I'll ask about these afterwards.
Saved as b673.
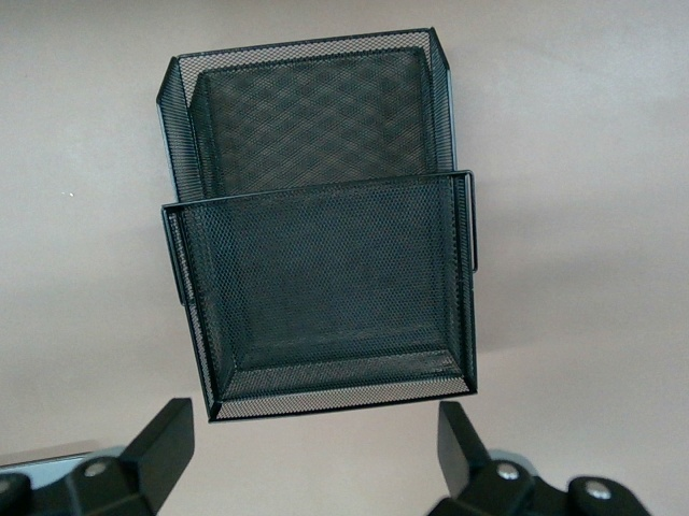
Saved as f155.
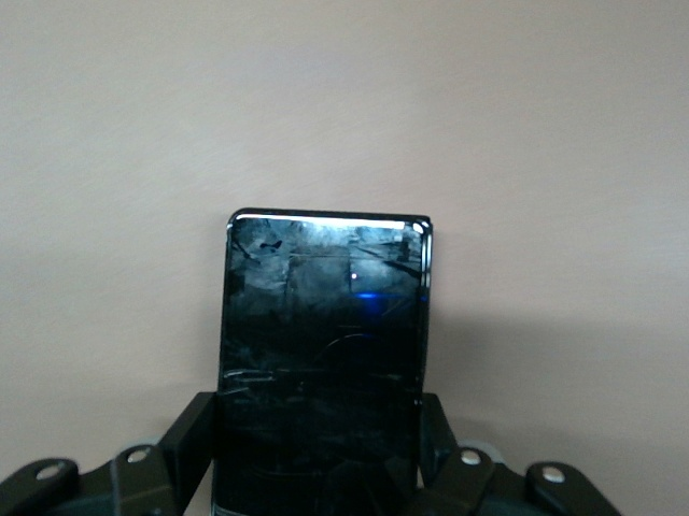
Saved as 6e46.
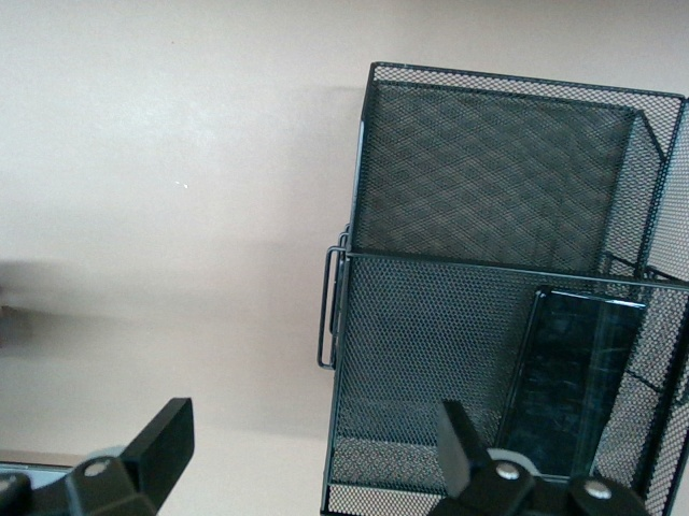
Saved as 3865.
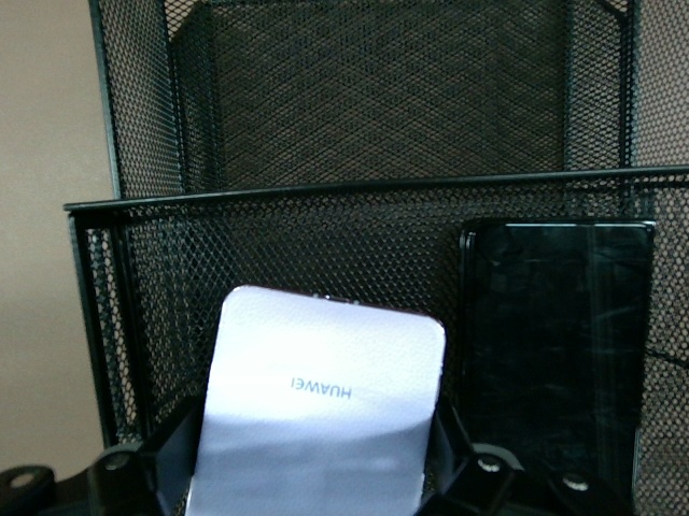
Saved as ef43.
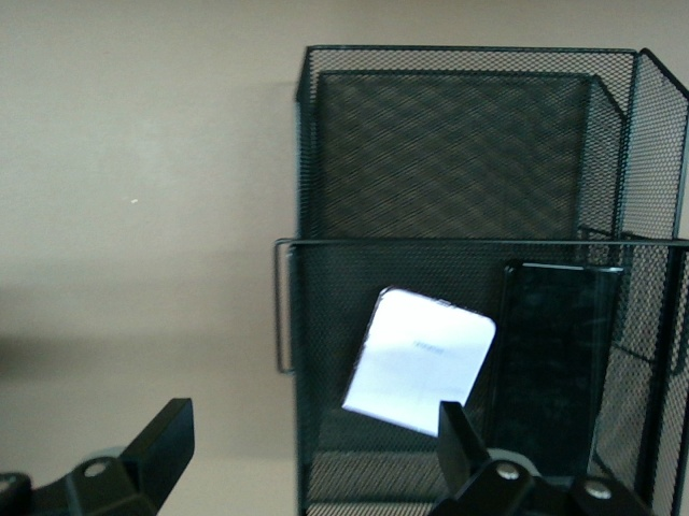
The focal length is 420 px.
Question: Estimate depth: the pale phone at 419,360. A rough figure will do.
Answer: 27 centimeters from the camera.

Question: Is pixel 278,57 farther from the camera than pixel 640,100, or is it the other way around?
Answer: Pixel 278,57 is the farther one.

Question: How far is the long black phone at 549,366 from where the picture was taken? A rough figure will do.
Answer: The depth is 27 centimeters.

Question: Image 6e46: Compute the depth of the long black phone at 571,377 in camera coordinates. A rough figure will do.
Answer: Close to 29 centimeters.

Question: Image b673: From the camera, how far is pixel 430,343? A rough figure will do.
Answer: 49 centimeters or so.

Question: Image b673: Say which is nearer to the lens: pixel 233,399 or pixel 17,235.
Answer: Pixel 233,399 is closer.

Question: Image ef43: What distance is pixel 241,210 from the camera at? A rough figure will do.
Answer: The camera is 39 centimeters from pixel 241,210.

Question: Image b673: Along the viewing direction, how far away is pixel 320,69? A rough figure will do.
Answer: Around 45 centimeters.

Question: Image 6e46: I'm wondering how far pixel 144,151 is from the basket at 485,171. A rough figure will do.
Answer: My estimate is 33 centimeters.

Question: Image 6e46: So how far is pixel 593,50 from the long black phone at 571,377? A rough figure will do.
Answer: Estimated: 29 centimeters.

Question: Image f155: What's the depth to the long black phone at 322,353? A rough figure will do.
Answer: 14 centimeters from the camera.

